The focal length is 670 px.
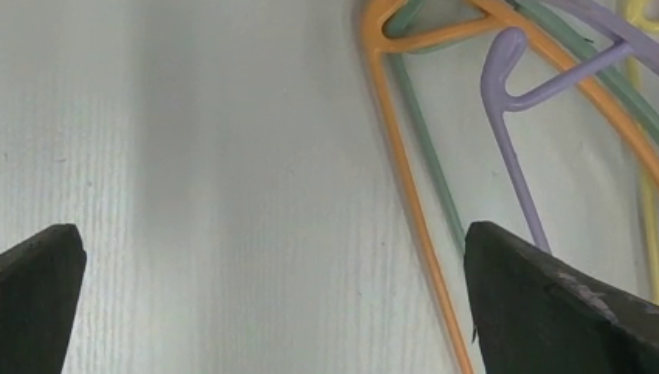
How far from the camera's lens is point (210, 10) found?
27.8 centimetres

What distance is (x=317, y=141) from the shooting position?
0.293m

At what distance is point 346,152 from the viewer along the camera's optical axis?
296mm

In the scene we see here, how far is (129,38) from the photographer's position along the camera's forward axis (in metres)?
0.273

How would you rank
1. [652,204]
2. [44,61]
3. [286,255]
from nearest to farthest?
[44,61] < [286,255] < [652,204]

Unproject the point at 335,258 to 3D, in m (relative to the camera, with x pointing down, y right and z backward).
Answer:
(0.031, 0.002, -0.300)

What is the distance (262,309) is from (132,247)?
0.205 ft

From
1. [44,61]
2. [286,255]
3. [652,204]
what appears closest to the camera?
[44,61]

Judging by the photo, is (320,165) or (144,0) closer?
(144,0)

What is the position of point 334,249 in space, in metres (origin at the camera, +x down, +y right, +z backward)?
(0.027, 0.001, -0.299)

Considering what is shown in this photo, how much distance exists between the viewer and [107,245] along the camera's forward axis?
10.99 inches

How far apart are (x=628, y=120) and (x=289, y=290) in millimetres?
172

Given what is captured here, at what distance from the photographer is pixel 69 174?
27.3cm

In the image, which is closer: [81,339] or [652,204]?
[81,339]

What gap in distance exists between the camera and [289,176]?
0.957ft

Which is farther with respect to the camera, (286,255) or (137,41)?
(286,255)

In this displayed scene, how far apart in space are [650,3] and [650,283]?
13.1 centimetres

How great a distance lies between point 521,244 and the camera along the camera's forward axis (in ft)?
0.419

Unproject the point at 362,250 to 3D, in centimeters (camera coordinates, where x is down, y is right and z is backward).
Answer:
(2.8, 1.4, -30.2)

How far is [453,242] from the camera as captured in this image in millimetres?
310

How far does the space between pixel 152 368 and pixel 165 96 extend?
0.117 metres

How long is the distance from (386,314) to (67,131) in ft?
0.527

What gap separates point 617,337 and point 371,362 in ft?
0.749
